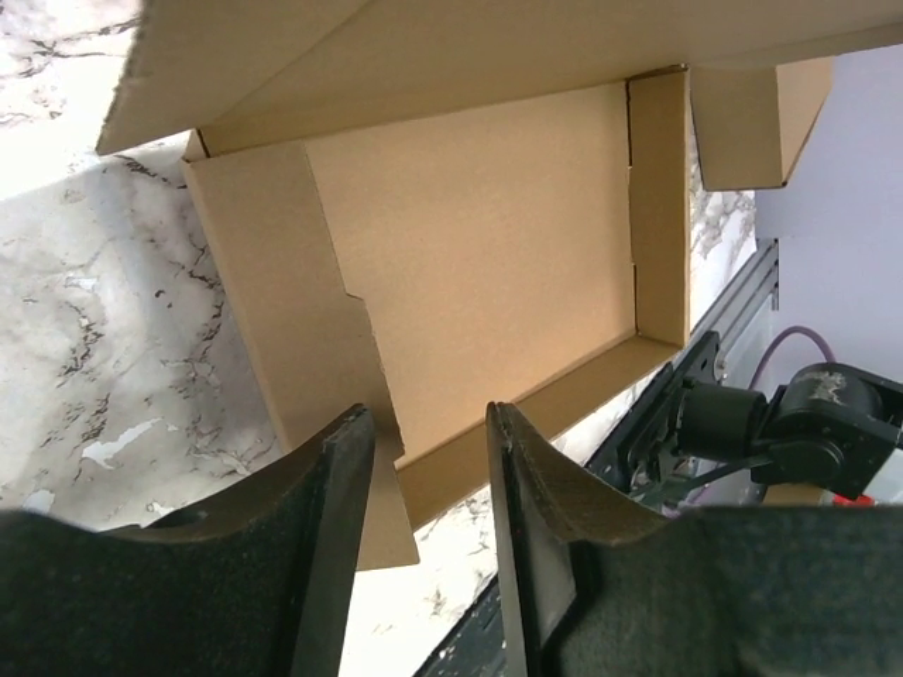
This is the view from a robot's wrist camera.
To put the cardboard seen at (754, 113) dead centre, is aiming the camera a bit more to the left the correct fix?
no
Suppose a robot drags the cardboard seen at (754, 113) a little to the left. Relative to the image, is that toward the centre or away from the centre?
toward the centre
